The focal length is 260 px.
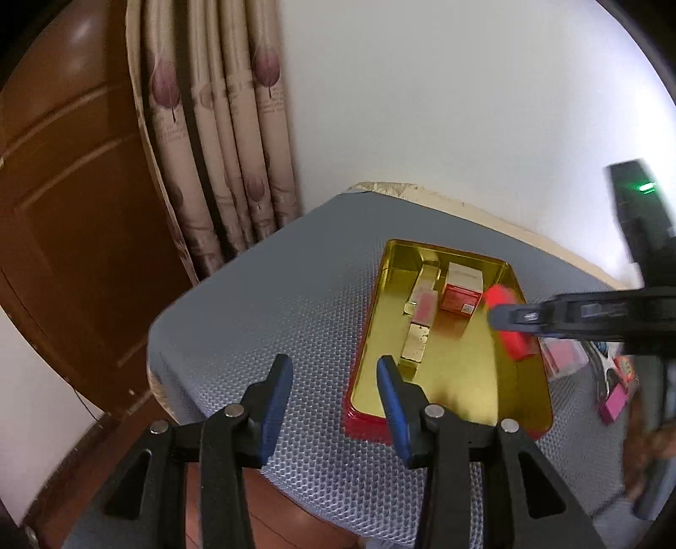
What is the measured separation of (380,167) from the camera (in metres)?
0.599

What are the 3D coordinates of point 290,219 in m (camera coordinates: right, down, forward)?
(-0.143, -0.234, 0.819)

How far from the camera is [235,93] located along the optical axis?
48.9 cm

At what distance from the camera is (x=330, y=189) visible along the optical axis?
738 mm

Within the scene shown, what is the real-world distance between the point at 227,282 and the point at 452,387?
312 mm

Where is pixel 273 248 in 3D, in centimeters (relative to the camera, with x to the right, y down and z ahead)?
(-9.6, -6.8, 40.7)

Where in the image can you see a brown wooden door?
[80, 236]

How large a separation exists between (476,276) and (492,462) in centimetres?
25.4

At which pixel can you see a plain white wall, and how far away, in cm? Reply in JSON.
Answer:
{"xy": [444, 97], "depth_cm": 39.4}

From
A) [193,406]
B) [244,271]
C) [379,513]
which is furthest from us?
[244,271]

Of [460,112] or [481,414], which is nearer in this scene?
[481,414]

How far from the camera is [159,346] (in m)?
0.268

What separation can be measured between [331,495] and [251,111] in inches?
30.74

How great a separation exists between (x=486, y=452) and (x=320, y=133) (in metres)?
0.756

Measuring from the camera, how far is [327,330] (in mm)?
279

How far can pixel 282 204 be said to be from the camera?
2.547ft

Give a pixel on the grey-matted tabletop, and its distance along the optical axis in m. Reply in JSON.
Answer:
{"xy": [270, 304], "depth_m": 0.312}

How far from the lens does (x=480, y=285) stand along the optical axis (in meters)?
0.259

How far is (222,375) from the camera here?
0.238 meters

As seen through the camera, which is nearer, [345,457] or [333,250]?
[345,457]
